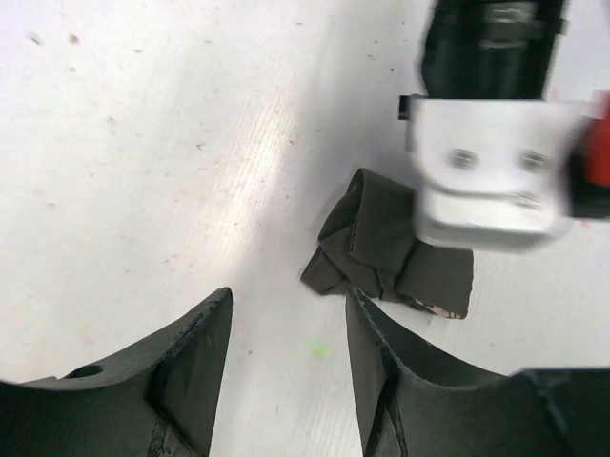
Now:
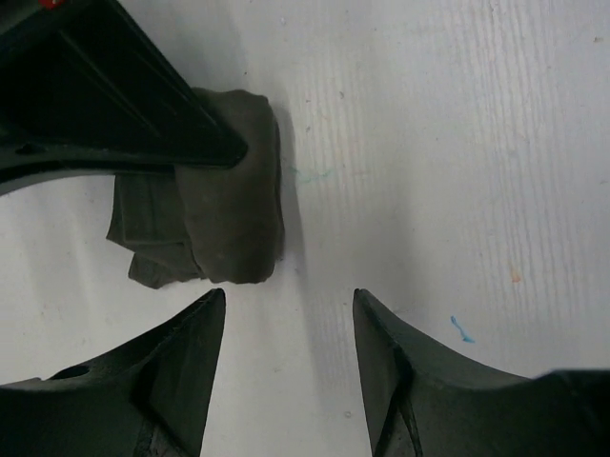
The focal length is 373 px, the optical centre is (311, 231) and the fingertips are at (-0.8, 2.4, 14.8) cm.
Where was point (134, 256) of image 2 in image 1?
[315, 257]
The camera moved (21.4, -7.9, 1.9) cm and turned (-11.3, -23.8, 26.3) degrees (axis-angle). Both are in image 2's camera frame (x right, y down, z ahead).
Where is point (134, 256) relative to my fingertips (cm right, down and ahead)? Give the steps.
In image 1: (315, 257)
Lens distortion: small
Corrected for the turn = (315, 257) rotated by (11.3, 23.8, -26.3) degrees = (470, 140)
Disparity in x = 470 - 134 = 336 px
Pixels from centre = 470 - 311 = 159 px
Depth = (focal length · move right - pixels from centre · move ahead) / disparity = (373 · 21.4 - 159 · 1.9) / 336 = (7982.2 - 302.1) / 336 = 7680.1 / 336 = 22.9 cm
Right of the camera = (x - centre x) · depth / focal length = (134 - 311) · 22.9 / 373 = -10.9 cm
Down from the camera = (y - centre y) · depth / focal length = (256 - 231) · 22.9 / 373 = 1.5 cm
From the fingertips = (right, down, depth) - fingertips = (-10.9, 1.5, 22.9) - (-0.8, 2.4, 14.8) = (-10.1, -0.9, 8.1) cm
Would closing now pinch that exact spot? no
